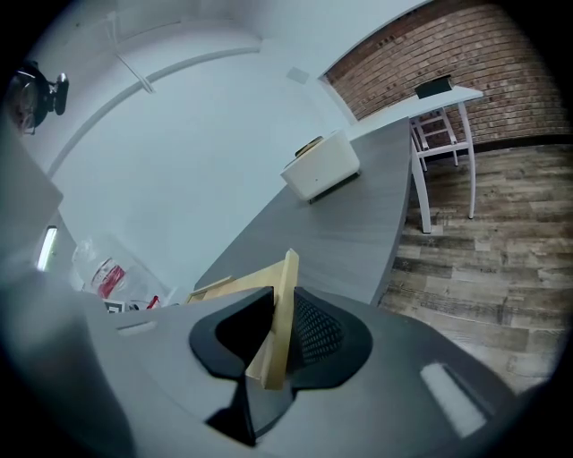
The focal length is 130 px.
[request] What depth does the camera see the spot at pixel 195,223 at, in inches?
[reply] ~26.8 in
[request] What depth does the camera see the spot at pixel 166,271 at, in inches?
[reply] ~23.3 in
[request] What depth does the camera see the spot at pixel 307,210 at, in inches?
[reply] ~15.2 in
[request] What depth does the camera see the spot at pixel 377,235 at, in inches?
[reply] ~6.6 in
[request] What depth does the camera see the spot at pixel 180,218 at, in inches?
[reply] ~25.1 in
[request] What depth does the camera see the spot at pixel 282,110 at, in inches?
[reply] ~37.1 in
